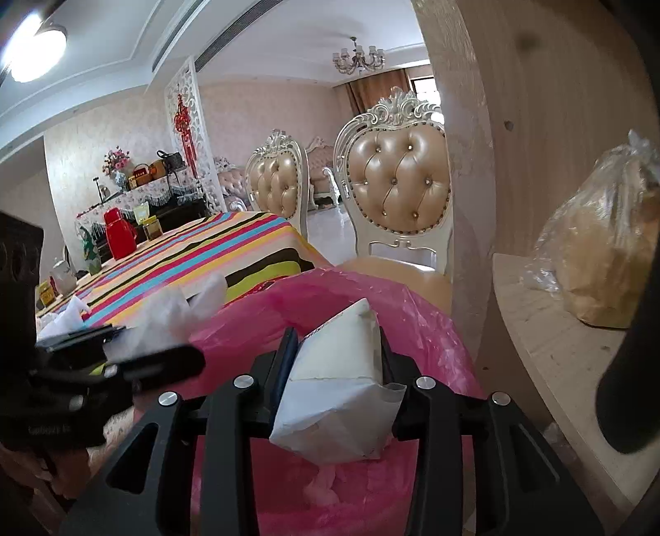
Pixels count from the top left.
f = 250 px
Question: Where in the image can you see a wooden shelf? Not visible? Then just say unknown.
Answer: (x=548, y=325)

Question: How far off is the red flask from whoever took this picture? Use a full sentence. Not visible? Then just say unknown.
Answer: Relative to the camera, the red flask sits at a depth of 854mm.

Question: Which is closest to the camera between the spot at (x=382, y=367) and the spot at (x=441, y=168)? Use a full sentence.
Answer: Weighing the spot at (x=382, y=367) against the spot at (x=441, y=168) for camera distance, the nearer is the spot at (x=382, y=367).

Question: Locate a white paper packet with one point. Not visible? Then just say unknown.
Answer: (x=334, y=371)

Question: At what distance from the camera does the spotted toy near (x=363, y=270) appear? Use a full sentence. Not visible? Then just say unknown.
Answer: unknown

